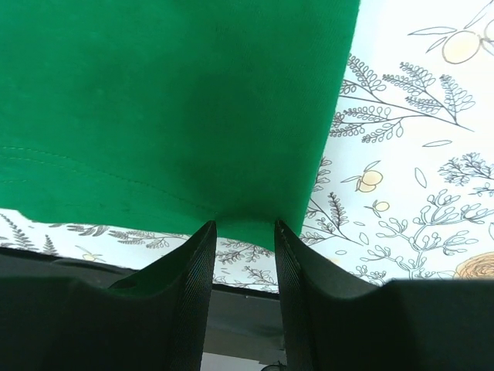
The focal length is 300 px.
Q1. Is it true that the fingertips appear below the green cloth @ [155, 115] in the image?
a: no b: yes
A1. b

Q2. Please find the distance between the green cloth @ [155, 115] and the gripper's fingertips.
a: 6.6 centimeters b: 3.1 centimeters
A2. a

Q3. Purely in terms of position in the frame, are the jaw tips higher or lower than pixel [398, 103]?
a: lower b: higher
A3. a

